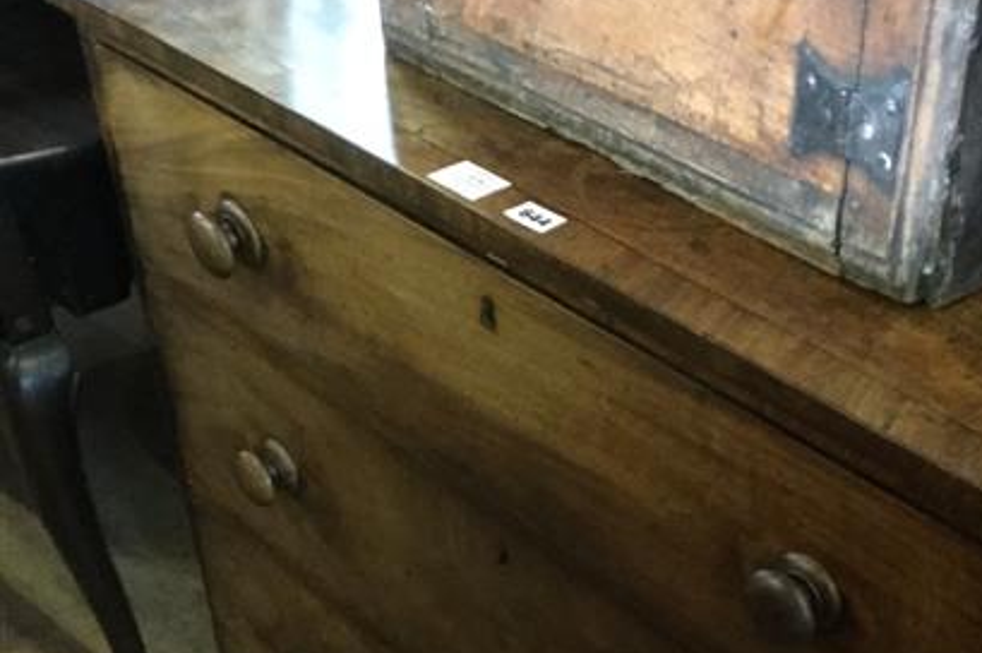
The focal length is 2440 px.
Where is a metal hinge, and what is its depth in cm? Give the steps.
Location: (851, 116)
Opposite edges: (798, 75), (899, 152)
Apparent size = √((899 − 798)² + (152 − 75)²) = 127 px
Actual size ≈ 7.1 cm
Depth = focal length × actual size ÷ apparent size = 2440 × 7.1 ÷ 127 = 136.4 cm
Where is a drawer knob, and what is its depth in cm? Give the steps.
Location: (793, 598)
Opposite edges: (750, 577), (839, 620)
Apparent size = √((839 − 750)² + (620 − 577)²) = 99 px
Actual size ≈ 5.7 cm
Depth = focal length × actual size ÷ apparent size = 2440 × 5.7 ÷ 99 = 140.5 cm
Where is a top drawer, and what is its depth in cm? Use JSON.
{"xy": [620, 464], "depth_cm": 150.1}
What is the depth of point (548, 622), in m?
1.672
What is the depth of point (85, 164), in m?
1.918
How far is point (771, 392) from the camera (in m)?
1.355
